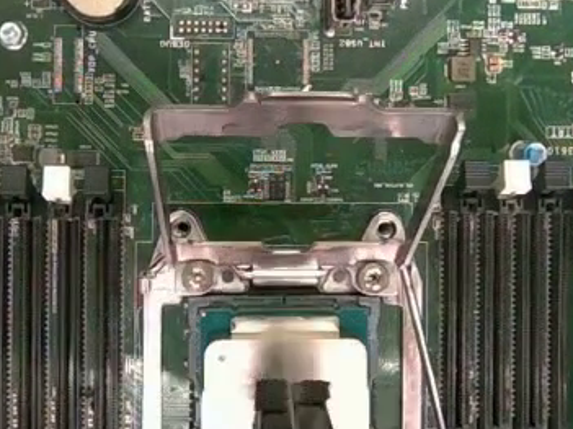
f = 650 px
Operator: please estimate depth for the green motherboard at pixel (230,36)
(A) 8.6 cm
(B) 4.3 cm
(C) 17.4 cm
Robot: (C)
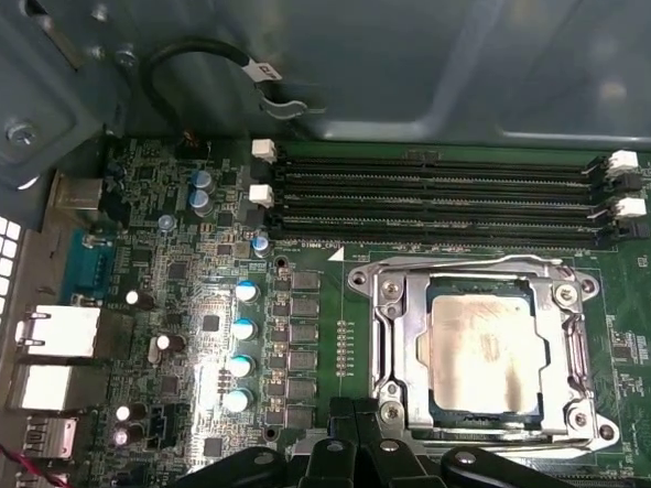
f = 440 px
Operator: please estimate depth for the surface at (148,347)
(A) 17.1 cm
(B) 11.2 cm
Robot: (A)
